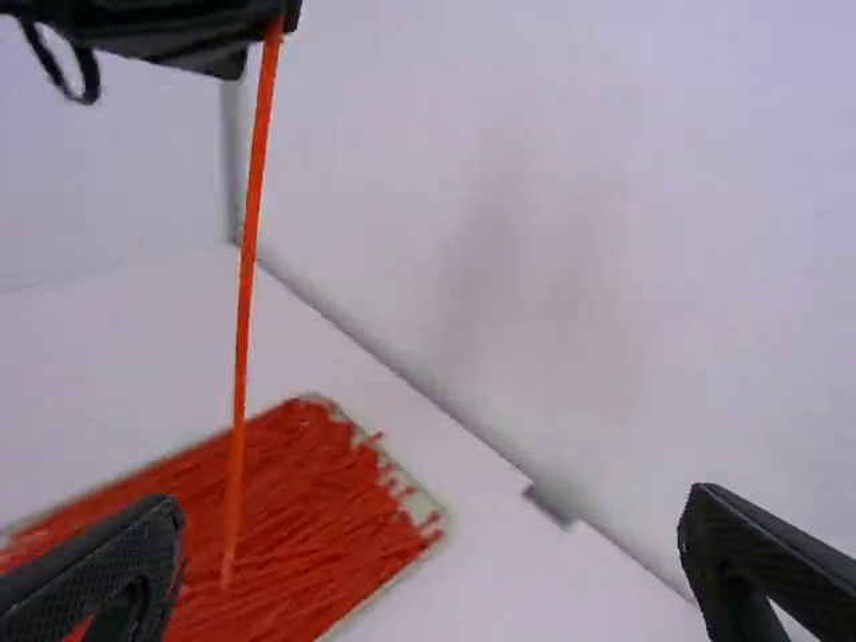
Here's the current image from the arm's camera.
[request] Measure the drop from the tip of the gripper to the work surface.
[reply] 40.3cm
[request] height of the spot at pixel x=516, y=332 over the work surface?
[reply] 15.6cm
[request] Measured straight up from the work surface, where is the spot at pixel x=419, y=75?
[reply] 38.5cm
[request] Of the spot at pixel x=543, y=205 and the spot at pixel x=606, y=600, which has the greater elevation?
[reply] The spot at pixel x=543, y=205
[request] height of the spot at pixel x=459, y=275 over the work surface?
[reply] 18.3cm
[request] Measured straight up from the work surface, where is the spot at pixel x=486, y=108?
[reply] 37.7cm
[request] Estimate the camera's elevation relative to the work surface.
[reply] 48.3cm
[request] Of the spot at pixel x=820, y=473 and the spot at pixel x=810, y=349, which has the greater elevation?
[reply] The spot at pixel x=810, y=349
